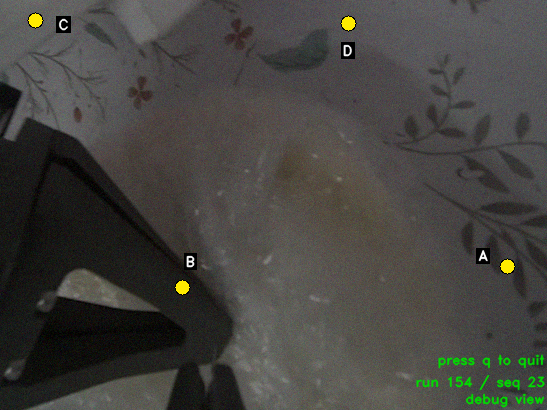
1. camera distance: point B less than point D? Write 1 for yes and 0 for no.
1
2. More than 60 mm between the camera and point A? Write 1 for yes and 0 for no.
1
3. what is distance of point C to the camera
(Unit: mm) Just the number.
85
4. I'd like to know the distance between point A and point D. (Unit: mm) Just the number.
87
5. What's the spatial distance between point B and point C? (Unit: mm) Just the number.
79
